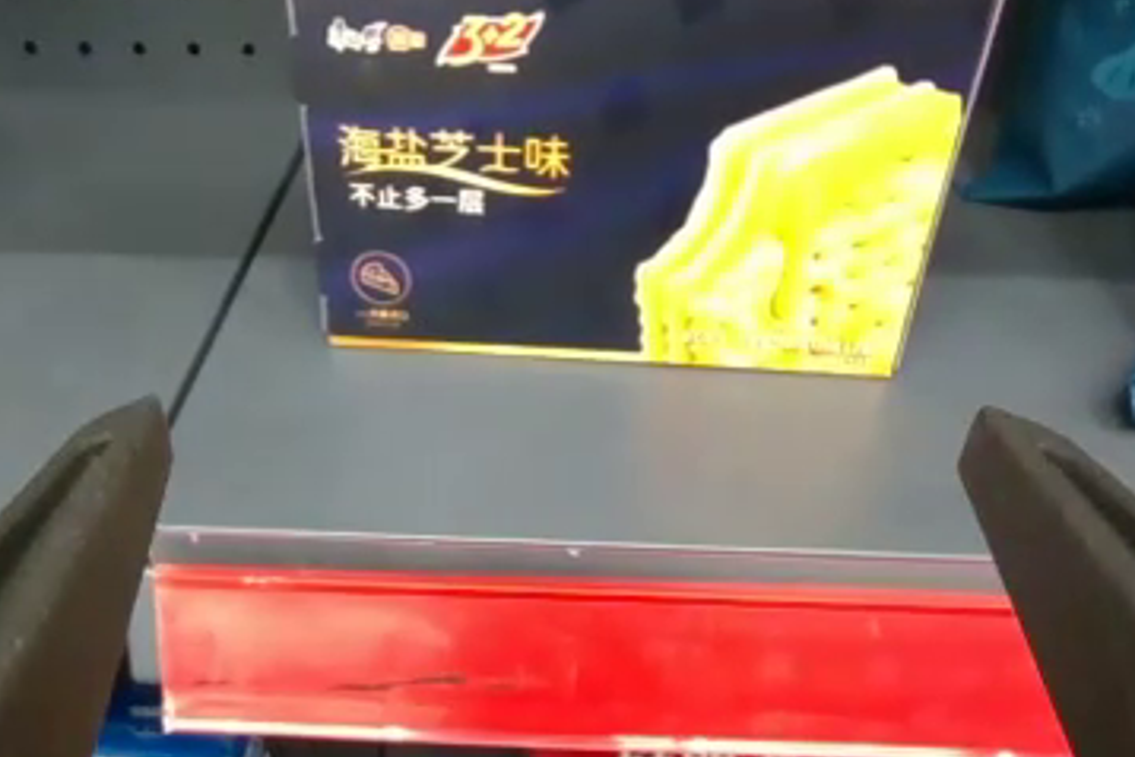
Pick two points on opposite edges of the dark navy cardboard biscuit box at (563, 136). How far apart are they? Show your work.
Physical span ≈ 18.2 cm
Endpoints: (303, 122), (955, 159)
Span in pixels = √((955 - 303)² + (159 - 122)²) = 653 px
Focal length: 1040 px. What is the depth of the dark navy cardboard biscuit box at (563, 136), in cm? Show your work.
Depth = focal length × physical span / span in pixels = 1040 × 18.2 / 653 = 29.0 cm
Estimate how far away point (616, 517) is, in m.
0.263
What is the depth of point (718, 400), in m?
0.307
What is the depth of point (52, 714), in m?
0.089
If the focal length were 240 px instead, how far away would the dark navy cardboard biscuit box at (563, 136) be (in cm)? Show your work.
Depth = focal length × physical span / span in pixels = 240 × 18.2 / 653 = 6.7 cm
